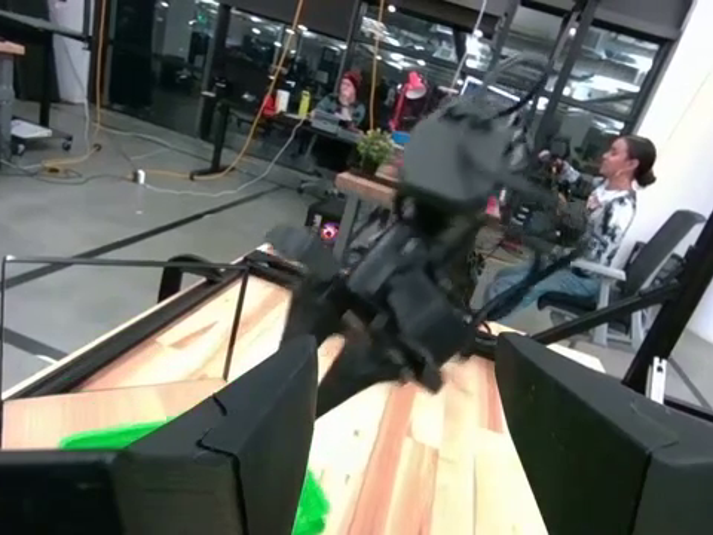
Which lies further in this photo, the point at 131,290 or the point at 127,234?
the point at 127,234

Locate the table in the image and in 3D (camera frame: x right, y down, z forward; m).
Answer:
(386, 461), at (0.035, 0.221, 0.544)

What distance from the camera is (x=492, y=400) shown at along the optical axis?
73.1cm

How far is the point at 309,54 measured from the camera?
4106mm

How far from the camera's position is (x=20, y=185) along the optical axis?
3.107 m

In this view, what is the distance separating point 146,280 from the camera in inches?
96.76

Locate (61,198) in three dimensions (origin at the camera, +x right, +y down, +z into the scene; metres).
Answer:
(-1.913, -0.448, 3.121)

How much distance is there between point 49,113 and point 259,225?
202.4 centimetres

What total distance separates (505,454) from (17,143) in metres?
4.086

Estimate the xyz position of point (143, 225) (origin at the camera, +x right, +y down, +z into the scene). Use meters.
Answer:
(-1.358, -0.269, 3.074)

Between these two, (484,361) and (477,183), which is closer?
(477,183)

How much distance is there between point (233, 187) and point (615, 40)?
333.2cm

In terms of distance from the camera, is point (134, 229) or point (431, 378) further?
point (134, 229)

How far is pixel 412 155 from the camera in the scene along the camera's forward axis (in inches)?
12.01

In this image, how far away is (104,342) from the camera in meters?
0.575

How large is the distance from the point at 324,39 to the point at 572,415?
447.4cm

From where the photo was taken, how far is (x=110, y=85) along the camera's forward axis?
4.788 m

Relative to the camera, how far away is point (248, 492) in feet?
0.204
